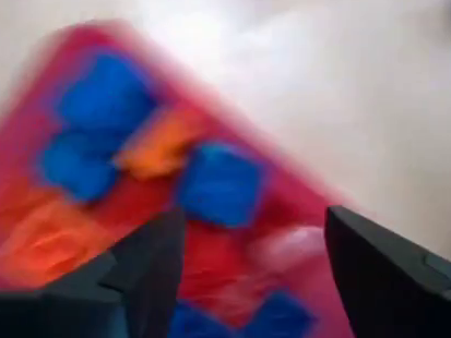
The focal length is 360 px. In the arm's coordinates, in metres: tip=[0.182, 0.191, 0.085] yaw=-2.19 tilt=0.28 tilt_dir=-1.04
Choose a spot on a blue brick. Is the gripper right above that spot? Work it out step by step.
Blue brick: pixel (108, 101)
Spot straight below the gripper: (235, 189)
Error right in the image ~ -0.050 m
Error up in the image ~ 0.036 m
Image right, in the arm's axes = (cos(yaw), sin(yaw)) = (cos(-2.19), sin(-2.19)) = (-0.580, -0.814)
Image up, in the arm's axes = (-sin(yaw), cos(yaw)) = (0.814, -0.580)
Move = error right * image right + error up * image up = -0.050 * (-0.580, -0.814) + 0.036 * (0.814, -0.580) = (0.058, 0.020) m
Goal = tip + move = (0.182, 0.191) + (0.058, 0.020) = (0.240, 0.211) m
Distance to move = sqrt(0.058**2 + 0.020**2) = 0.061 m
Lined up (within 0.02 m)? 0.061 >= 0.02, so no
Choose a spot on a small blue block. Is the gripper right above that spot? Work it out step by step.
Small blue block: pixel (223, 177)
Spot straight below the gripper: (235, 189)
Error right in the image ~ -0.005 m
Error up in the image ~ 0.005 m
Image right, in the arm's axes = (cos(yaw), sin(yaw)) = (cos(-2.19), sin(-2.19)) = (-0.580, -0.814)
Image up, in the arm's axes = (-sin(yaw), cos(yaw)) = (0.814, -0.580)
Move = error right * image right + error up * image up = -0.005 * (-0.580, -0.814) + 0.005 * (0.814, -0.580) = (0.007, 0.001) m
Goal = tip + move = (0.182, 0.191) + (0.007, 0.001) = (0.189, 0.192) m
Distance to move = sqrt(0.007**2 + 0.001**2) = 0.007 m
Lined up (within 0.02 m)? 0.007 < 0.02, so yes
